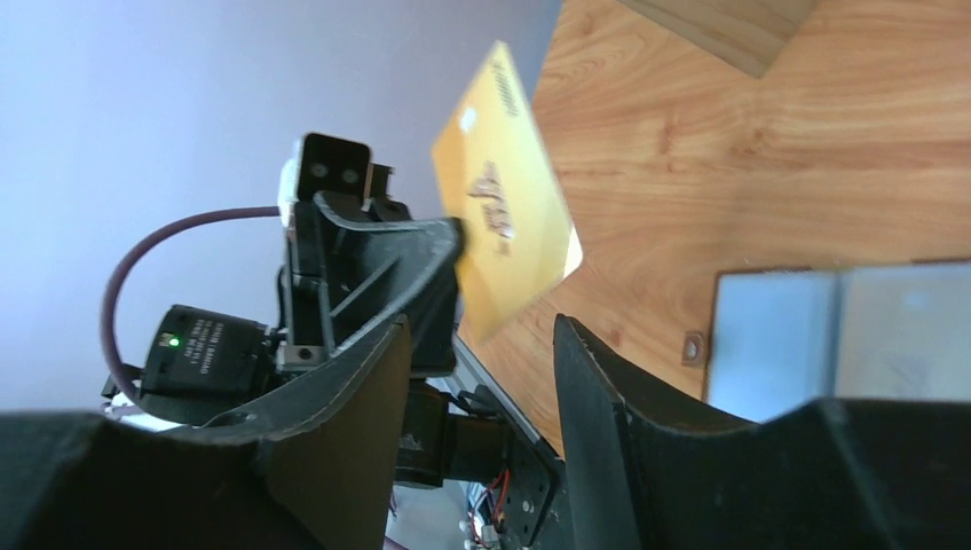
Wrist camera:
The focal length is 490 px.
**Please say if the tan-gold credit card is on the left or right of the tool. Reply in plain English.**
I'm going with right.

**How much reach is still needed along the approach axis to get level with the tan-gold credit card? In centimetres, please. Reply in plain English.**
Around 3.4 cm forward.

